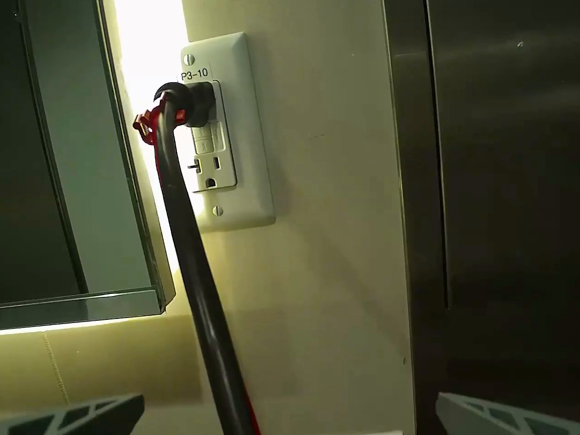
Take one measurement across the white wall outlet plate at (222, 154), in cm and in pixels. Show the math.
Actual size ≈ 12.1 cm
Edges: (203, 40), (234, 228)
Size in the image = √((234 − 203)² + (228 − 40)²) = 191 px
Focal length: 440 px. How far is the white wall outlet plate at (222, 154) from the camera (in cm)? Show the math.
Distance = focal length × actual size ÷ size in the image = 440 × 12.1 ÷ 191 = 27.9 cm
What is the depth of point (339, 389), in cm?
33.9
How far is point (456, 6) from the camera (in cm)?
25.0
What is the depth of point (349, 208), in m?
0.296
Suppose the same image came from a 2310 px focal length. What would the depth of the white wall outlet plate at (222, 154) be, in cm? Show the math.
Distance = focal length × actual size ÷ size in the image = 2310 × 12.1 ÷ 191 = 146.3 cm
